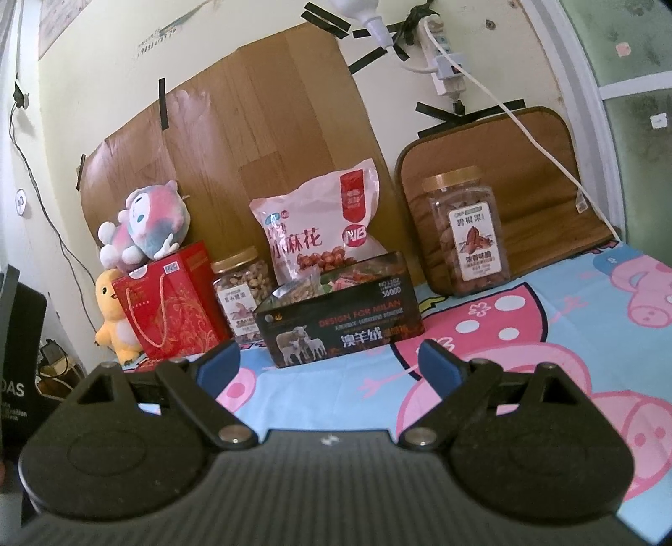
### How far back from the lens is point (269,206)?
Estimated at 55.1 centimetres.

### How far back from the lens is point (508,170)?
Estimated at 46.8 centimetres.

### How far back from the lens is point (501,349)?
Estimated at 26.7 centimetres.

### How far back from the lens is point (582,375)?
Estimated at 18.3 centimetres.

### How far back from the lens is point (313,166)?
Estimated at 54.6 centimetres.

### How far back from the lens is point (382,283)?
Estimated at 34.9 centimetres.

